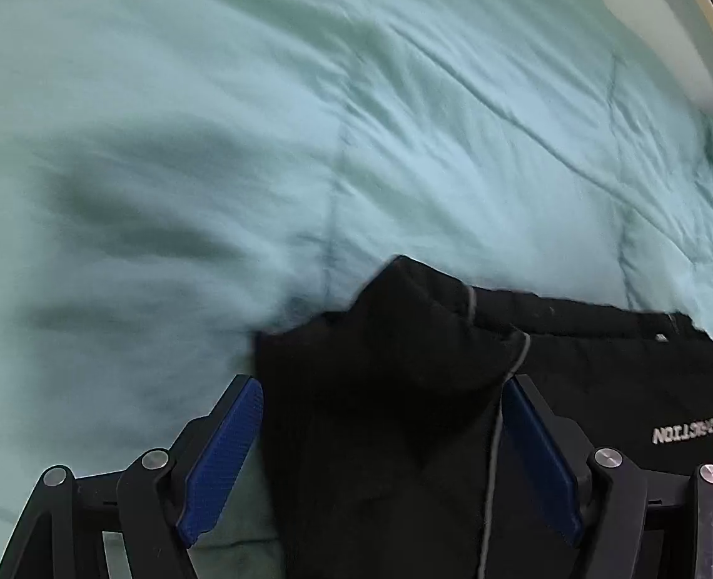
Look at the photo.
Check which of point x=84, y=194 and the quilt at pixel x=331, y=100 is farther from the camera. The quilt at pixel x=331, y=100
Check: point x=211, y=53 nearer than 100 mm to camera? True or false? False
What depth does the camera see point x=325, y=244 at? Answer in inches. 7.4 in
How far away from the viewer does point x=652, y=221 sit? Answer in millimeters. 404 mm
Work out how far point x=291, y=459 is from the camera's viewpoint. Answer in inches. 6.3 in
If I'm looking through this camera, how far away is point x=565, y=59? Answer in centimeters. 33.7 cm
